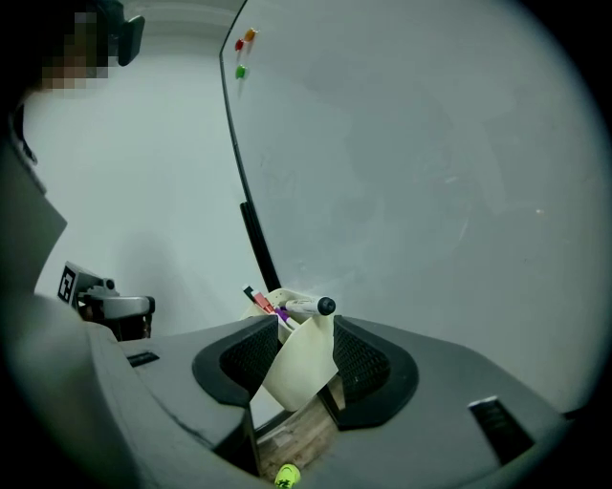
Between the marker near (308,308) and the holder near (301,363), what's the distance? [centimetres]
It comes to 5.9 centimetres.

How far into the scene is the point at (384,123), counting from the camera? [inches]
Looks like 2.6 inches.

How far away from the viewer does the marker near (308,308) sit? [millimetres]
138 millimetres.

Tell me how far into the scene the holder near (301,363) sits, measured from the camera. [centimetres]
The camera is 12.1 centimetres from the holder near (301,363).

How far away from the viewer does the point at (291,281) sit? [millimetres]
About 215 millimetres from the camera.

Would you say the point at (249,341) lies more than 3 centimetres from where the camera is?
yep

